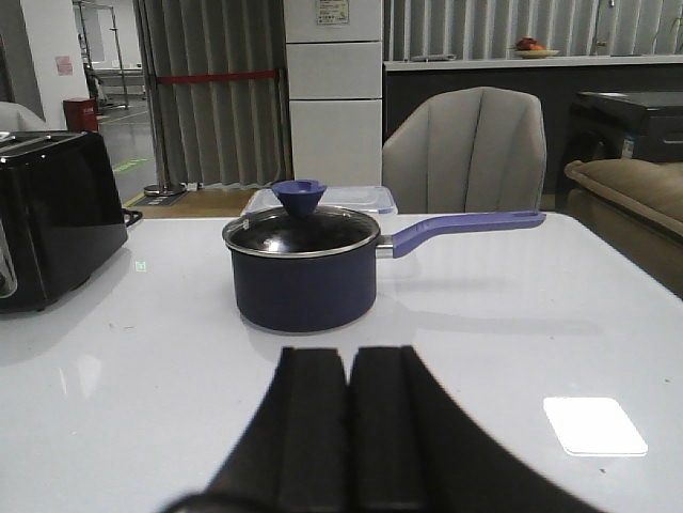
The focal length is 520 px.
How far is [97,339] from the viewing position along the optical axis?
54.6 cm

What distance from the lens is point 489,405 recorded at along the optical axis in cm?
43.4

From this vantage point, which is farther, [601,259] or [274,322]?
[601,259]

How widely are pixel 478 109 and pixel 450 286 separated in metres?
1.075

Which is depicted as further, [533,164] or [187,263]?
[533,164]

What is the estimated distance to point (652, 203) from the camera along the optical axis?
1371mm

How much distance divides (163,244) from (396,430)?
0.775m

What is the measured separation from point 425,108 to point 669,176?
690 mm

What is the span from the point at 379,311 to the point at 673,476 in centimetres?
30.8

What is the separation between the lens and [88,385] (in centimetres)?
47.2

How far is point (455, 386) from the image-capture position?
0.459 meters

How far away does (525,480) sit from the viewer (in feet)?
0.247

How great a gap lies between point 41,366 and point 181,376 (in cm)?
14.2

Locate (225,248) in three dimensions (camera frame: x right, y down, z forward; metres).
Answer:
(-0.170, 0.007, 0.793)

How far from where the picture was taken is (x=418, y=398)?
3.77 inches

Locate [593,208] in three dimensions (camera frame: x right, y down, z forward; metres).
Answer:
(0.803, -0.110, 1.662)

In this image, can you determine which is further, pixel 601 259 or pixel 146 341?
pixel 601 259

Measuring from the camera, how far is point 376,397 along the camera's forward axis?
9.9 cm

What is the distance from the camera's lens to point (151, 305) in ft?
2.033

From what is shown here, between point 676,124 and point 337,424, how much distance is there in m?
2.008

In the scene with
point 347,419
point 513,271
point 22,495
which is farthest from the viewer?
point 513,271

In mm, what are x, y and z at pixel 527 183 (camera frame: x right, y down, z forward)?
(508, -163, 1415)

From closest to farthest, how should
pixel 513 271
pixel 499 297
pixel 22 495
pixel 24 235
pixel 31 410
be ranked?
pixel 22 495 < pixel 31 410 < pixel 24 235 < pixel 499 297 < pixel 513 271
